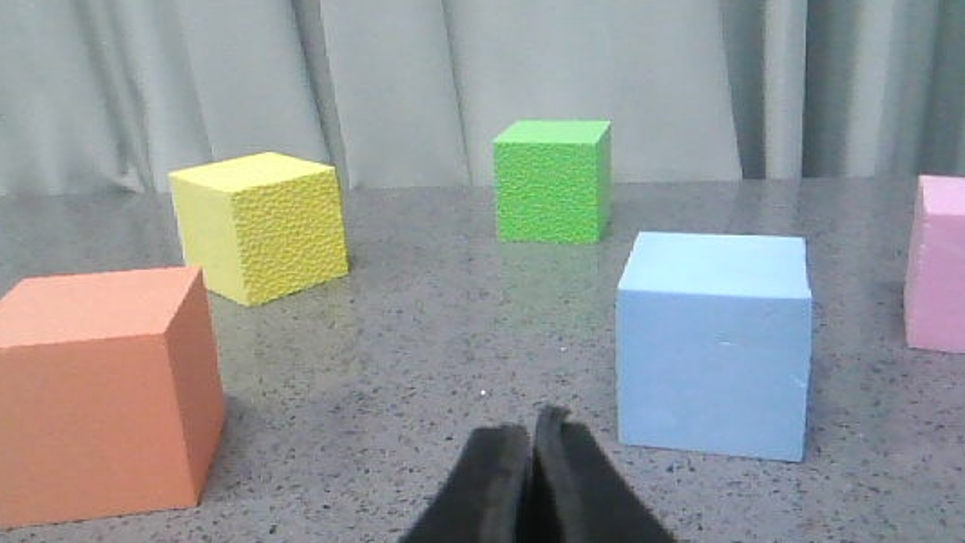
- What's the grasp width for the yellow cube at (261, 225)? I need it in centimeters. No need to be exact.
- About 8cm, judging by the image.
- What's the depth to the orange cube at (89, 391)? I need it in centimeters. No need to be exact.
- It's 27cm away.
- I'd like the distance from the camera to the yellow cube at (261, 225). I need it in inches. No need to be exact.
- Looks like 17in.
